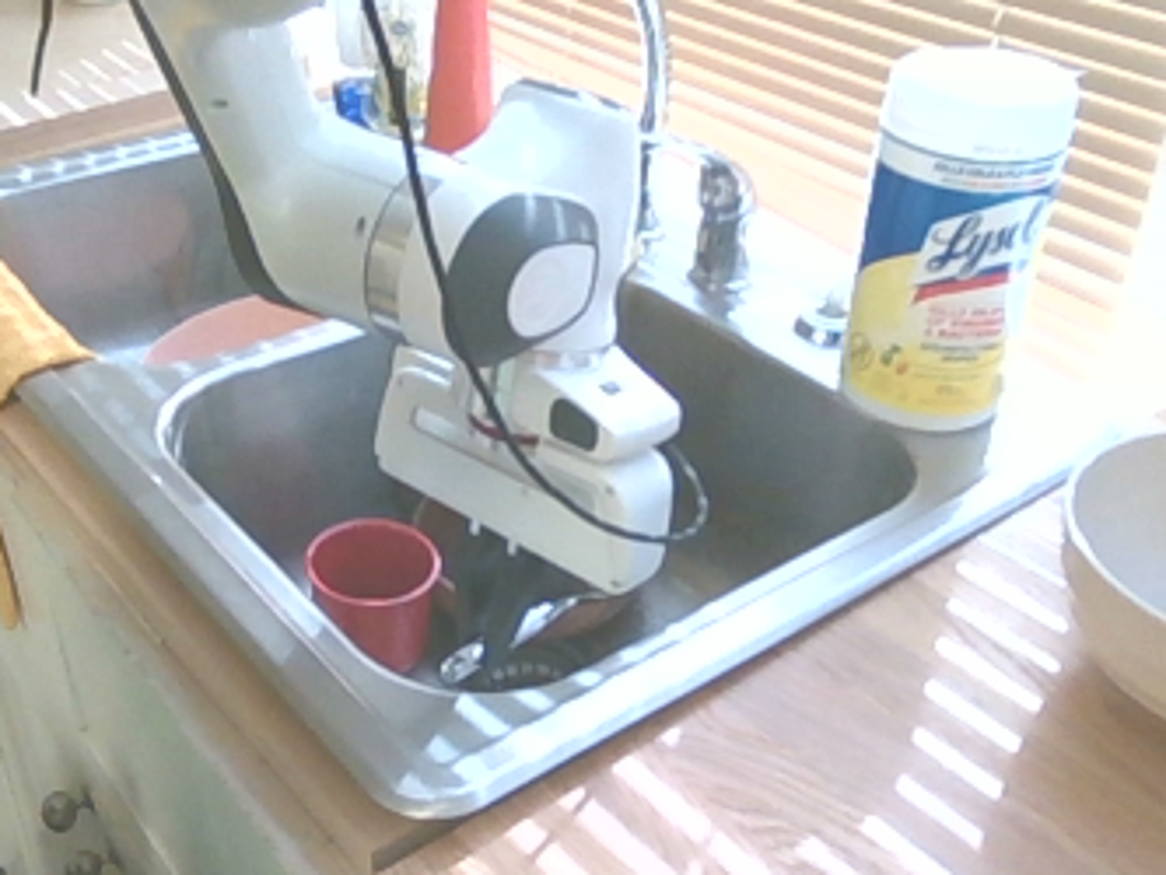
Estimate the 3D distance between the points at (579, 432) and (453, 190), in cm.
15.1
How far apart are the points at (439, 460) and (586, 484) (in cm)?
11.0
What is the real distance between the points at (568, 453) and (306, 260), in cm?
17.3
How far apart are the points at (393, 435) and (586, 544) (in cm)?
15.4
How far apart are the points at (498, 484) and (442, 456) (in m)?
0.045
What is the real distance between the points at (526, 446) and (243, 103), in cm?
24.4
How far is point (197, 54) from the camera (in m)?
0.572
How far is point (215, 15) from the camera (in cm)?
50.1
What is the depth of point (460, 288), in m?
0.620
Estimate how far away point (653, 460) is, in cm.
74.2
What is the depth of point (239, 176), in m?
0.652
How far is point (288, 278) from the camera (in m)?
0.677
